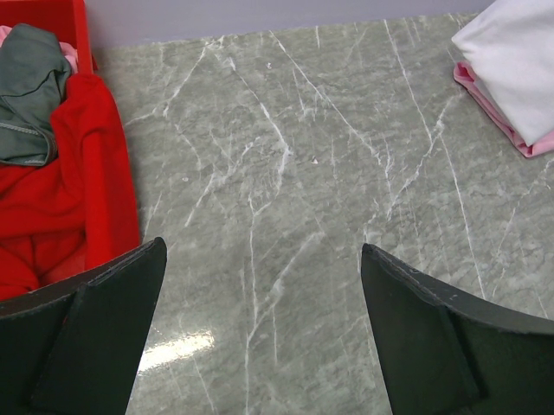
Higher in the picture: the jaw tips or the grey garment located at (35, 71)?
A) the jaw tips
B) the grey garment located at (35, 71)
B) the grey garment located at (35, 71)
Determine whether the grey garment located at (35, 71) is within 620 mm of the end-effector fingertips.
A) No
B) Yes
B) Yes
